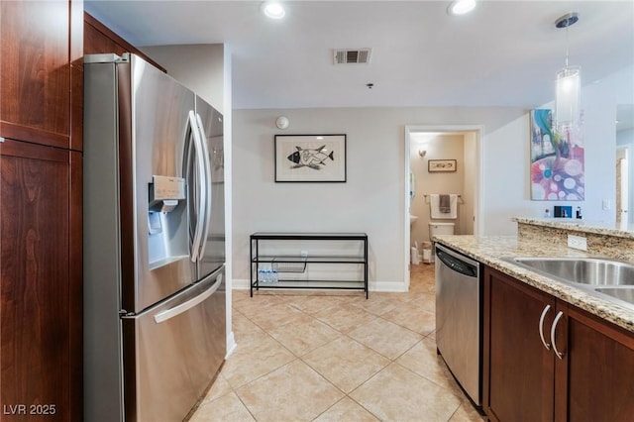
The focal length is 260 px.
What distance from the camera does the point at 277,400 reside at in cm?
159

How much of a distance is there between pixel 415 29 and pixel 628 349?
6.56 ft

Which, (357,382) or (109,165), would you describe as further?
(357,382)

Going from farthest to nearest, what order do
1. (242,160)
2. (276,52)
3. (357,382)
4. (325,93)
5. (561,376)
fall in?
(242,160), (325,93), (276,52), (357,382), (561,376)

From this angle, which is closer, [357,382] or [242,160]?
[357,382]

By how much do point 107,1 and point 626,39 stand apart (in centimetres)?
363

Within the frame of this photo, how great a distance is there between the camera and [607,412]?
77 cm

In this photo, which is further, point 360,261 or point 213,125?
point 360,261

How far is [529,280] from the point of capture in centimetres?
107

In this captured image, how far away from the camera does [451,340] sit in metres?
1.75

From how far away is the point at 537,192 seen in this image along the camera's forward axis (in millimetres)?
3342

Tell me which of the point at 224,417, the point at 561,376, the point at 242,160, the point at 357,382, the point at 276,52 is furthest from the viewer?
the point at 242,160

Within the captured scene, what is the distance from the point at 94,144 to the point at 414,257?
4.74m

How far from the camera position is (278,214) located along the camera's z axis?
3.57 m

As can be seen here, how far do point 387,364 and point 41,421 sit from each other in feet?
6.09

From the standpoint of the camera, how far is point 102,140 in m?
1.09

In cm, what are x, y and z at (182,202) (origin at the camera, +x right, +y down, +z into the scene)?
(-70, -4, 136)

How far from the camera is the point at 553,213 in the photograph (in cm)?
334

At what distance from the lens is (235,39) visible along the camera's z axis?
1961 mm

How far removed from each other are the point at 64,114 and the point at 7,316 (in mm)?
743

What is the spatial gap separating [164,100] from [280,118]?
234 cm

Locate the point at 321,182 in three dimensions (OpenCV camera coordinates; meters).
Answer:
(0.06, -0.38, 3.50)

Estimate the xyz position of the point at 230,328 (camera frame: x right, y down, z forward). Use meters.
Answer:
(-0.71, 0.96, 2.13)
